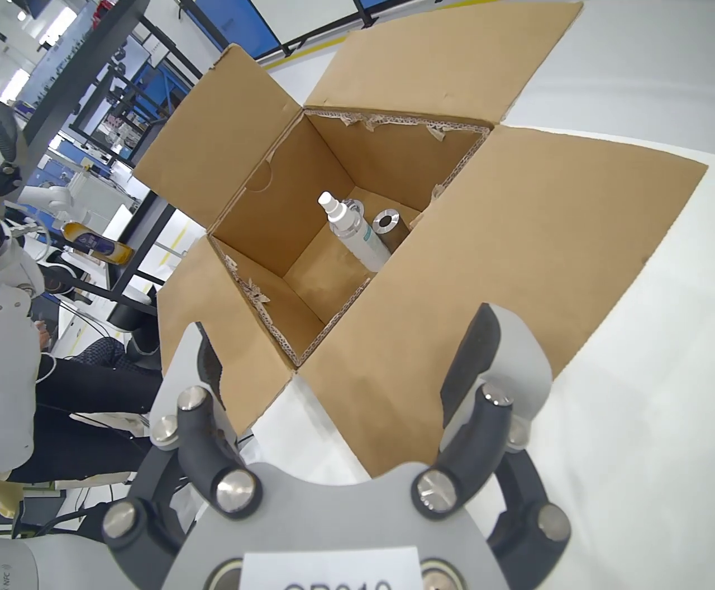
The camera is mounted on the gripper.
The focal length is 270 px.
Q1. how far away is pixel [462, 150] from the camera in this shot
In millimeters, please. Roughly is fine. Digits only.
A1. 234

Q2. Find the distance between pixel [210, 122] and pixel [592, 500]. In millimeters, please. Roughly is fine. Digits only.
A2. 588

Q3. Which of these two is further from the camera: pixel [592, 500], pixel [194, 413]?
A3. pixel [592, 500]

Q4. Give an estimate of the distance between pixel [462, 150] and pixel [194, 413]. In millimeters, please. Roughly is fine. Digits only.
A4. 267

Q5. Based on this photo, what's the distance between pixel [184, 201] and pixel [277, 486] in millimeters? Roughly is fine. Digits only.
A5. 430

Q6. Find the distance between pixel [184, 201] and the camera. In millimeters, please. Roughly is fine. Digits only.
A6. 380

